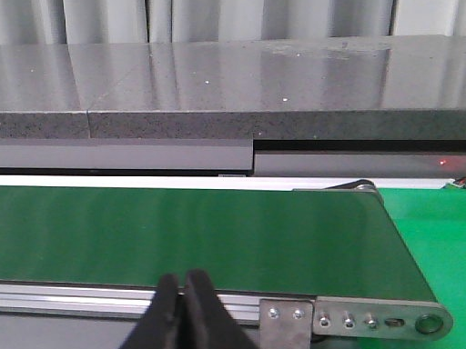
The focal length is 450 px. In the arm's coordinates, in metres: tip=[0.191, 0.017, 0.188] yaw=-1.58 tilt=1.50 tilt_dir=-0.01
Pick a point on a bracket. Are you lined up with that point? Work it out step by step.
Bracket: pixel (364, 321)
Where the gripper would land if lowered straight down: below the image
Offset right in the image ≈ 0.105 m
Offset up in the image ≈ 0.128 m
Image right, in the arm's axes = (cos(yaw), sin(yaw)) = (cos(-1.58), sin(-1.58)) = (-0.009, -1.000)
Image up, in the arm's axes = (-sin(yaw), cos(yaw)) = (1.000, -0.009)
Move = offset right · image right + offset up · image up = 0.105 · (-0.009, -1.000) + 0.128 · (1.000, -0.009) = (0.127, -0.106) m
New position = tip + move = (0.191, 0.017) + (0.127, -0.106) = (0.318, -0.089) m
Length of the move = √(0.127² + (-0.106)²) = 0.165 m
Lined up (within 0.02 m)? 0.165 ≥ 0.02, so no
